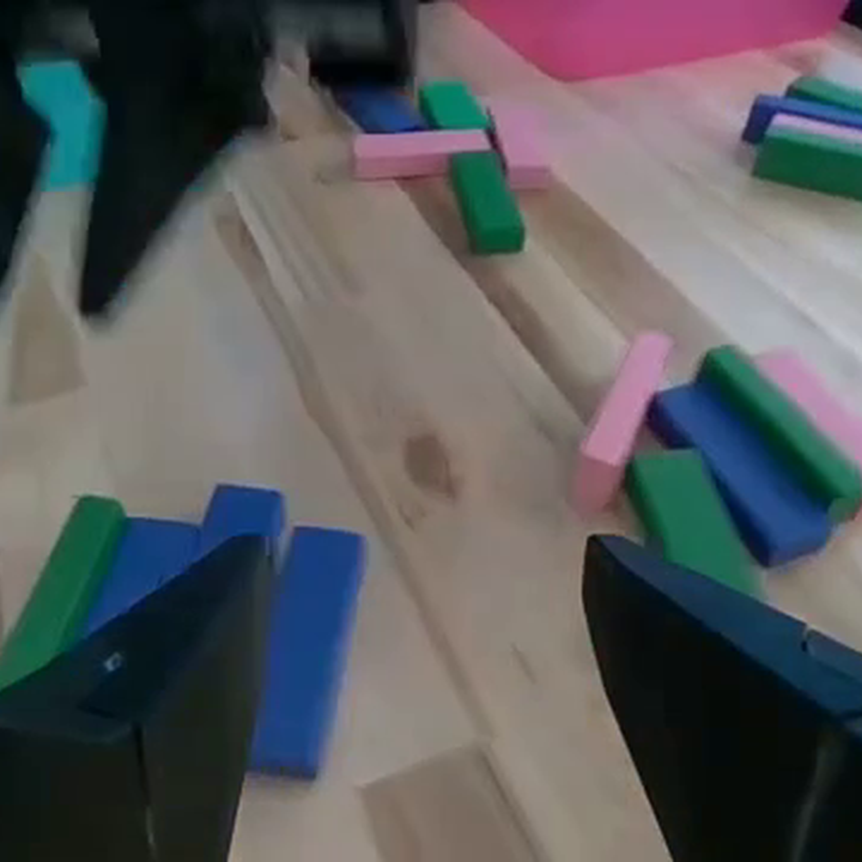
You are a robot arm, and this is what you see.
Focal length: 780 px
Does dragging the small green block at (688, 527) rightward take it away from the middle of the image? yes
If this photo were rotated 90 degrees counterclockwise, would the small green block at (688, 527) end up nearer the bottom or top? top
